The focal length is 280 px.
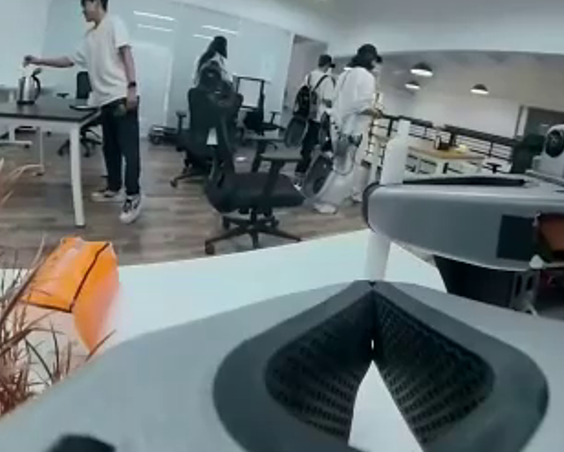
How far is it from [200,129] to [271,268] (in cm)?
229.2

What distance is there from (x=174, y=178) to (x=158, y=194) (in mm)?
326

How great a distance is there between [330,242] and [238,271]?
0.771ft

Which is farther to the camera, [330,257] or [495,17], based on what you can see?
[495,17]

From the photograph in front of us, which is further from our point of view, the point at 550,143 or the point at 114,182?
the point at 114,182

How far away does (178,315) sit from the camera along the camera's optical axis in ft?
1.488

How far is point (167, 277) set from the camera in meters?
0.523

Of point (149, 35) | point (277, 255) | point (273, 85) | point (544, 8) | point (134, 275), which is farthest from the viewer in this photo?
point (273, 85)

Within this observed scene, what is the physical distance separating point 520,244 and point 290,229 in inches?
92.58

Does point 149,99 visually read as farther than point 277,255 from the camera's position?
Yes

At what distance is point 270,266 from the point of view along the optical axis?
1.945 ft

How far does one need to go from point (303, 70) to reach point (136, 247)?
4.755 m

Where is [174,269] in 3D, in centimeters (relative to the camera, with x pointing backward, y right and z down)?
(-54.6, -20.0, 8.5)

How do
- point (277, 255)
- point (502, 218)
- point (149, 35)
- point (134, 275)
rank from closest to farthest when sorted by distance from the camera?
point (502, 218), point (134, 275), point (277, 255), point (149, 35)

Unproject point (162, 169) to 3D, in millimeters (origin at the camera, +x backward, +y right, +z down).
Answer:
(-3399, -1476, -628)

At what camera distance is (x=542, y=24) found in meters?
1.639

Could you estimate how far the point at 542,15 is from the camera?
159.0 centimetres

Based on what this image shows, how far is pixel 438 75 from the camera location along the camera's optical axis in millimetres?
4423

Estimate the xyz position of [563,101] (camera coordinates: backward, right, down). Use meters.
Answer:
(-2.900, 4.937, -1.977)

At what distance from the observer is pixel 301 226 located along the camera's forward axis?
8.182ft

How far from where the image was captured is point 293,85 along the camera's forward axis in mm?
5189

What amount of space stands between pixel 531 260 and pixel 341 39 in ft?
20.365

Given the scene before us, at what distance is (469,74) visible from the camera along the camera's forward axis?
3.907 metres
